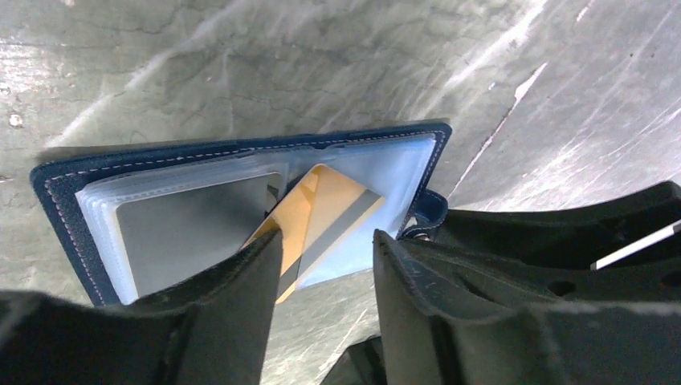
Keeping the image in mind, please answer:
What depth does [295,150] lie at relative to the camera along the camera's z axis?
13.2 centimetres

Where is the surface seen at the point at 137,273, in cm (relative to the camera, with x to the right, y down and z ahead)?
(-7.4, 2.9, 12.5)

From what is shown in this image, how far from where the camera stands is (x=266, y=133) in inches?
4.91

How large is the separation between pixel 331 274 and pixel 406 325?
0.135 meters

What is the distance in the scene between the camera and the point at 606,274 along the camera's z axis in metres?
0.128

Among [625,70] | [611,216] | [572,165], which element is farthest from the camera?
[572,165]

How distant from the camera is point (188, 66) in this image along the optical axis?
97 mm

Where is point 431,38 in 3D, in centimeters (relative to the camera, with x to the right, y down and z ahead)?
(3.4, -5.8, 12.8)

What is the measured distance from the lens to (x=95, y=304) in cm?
13.9

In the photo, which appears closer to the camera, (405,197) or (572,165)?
(405,197)

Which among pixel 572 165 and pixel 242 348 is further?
pixel 572 165

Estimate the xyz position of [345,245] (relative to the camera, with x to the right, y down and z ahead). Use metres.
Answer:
(0.003, 0.027, 0.189)

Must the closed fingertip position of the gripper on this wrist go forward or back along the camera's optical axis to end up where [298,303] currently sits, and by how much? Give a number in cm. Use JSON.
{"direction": "forward", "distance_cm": 7.8}

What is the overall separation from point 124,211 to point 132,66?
43 millimetres

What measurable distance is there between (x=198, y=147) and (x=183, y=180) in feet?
0.041

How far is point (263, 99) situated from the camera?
0.115 m

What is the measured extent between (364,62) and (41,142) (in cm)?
10.1

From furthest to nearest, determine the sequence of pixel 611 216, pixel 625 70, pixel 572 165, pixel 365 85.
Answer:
pixel 572 165 → pixel 625 70 → pixel 611 216 → pixel 365 85

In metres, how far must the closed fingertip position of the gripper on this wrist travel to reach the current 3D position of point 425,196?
0.072

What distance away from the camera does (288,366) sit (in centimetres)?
30.2

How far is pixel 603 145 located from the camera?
0.903ft

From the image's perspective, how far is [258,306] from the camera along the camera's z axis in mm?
109

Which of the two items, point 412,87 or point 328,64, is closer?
point 328,64

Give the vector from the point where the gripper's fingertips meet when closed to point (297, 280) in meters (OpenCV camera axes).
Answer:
(-0.017, 0.029, 0.039)

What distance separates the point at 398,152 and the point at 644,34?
0.163 m

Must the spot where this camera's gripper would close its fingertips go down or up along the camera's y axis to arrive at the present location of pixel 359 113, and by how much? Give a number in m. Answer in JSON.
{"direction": "up", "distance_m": 0.050}

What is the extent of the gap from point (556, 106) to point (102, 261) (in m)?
0.238
